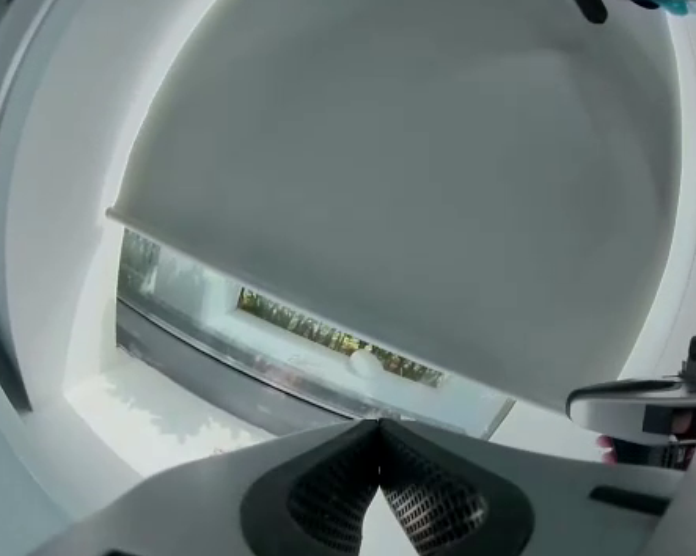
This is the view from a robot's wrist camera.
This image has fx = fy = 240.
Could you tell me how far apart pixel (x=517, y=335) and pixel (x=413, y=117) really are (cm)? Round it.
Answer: 30 cm
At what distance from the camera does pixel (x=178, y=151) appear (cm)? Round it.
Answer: 29 cm
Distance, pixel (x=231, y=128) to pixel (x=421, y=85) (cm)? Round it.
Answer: 23 cm
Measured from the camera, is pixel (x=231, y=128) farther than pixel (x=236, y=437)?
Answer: no
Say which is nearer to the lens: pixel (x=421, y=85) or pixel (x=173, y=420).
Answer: pixel (x=421, y=85)
